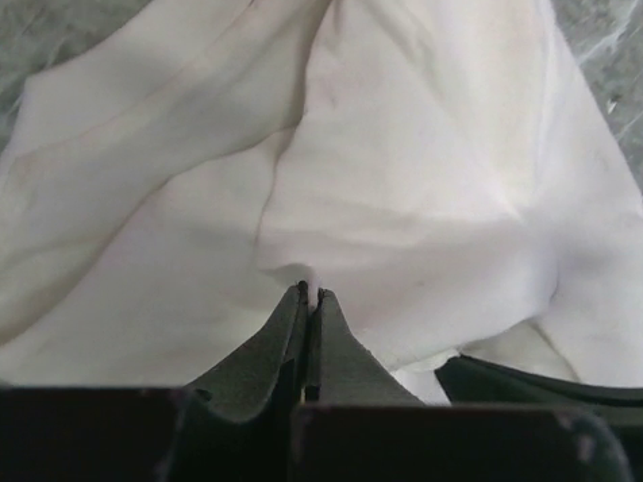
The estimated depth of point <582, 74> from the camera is 11.3 in.
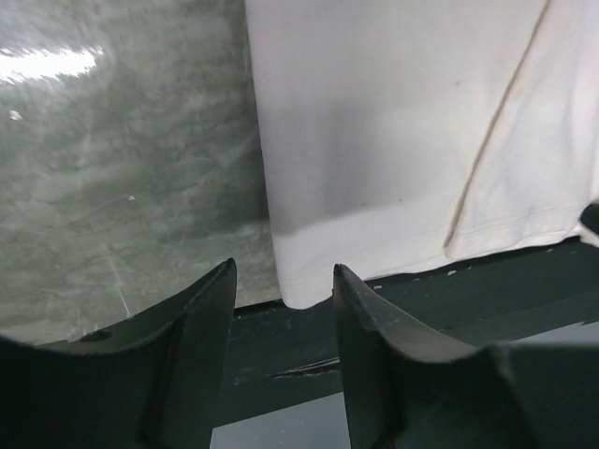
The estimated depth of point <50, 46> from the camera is 4.2 in.
